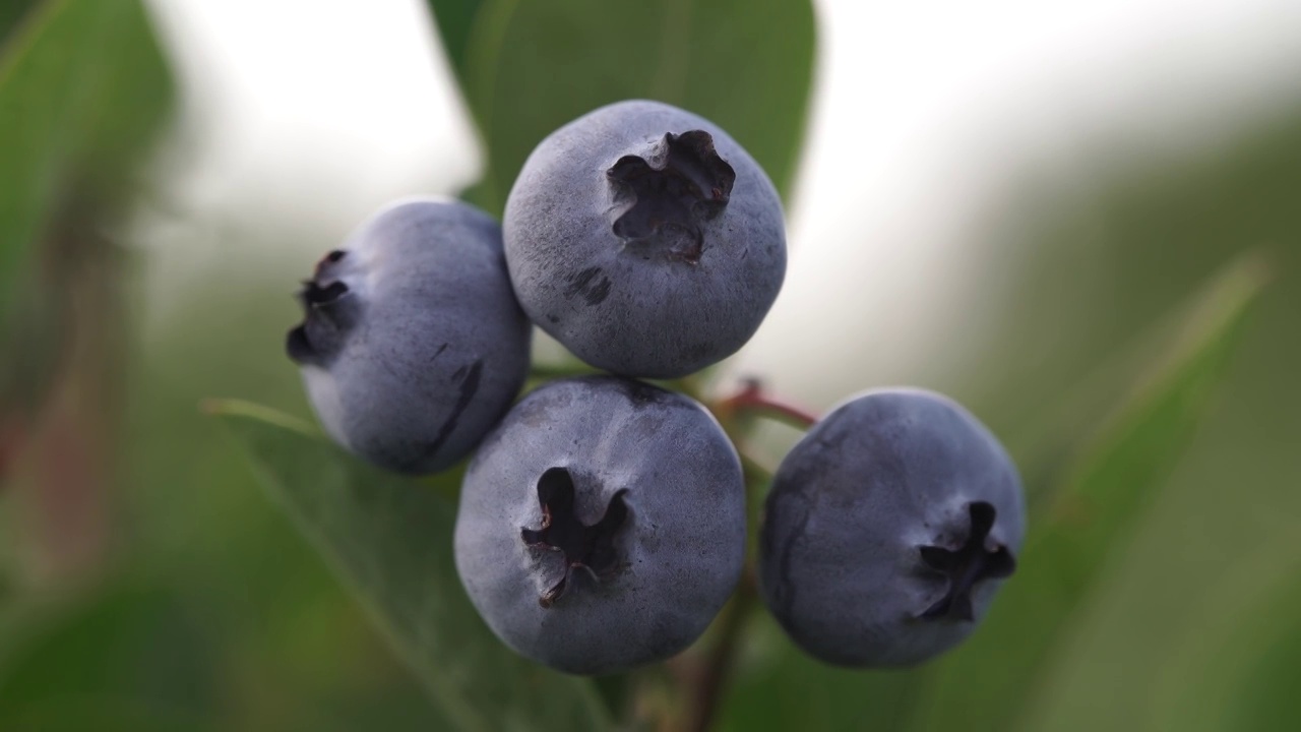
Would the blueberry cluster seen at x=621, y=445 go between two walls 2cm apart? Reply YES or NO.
NO

